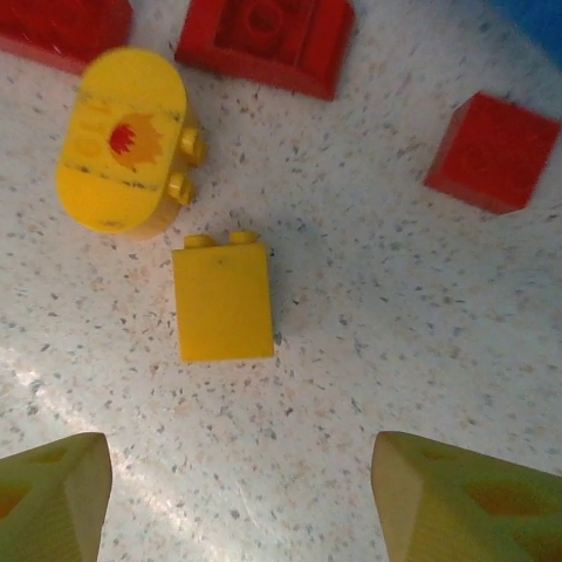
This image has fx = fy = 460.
Prompt: Report the distance the yellow brick lies ahead of the fingertips along the gripper's heading. (Unit: cm) Roughly is fine.
Response: 7 centimeters

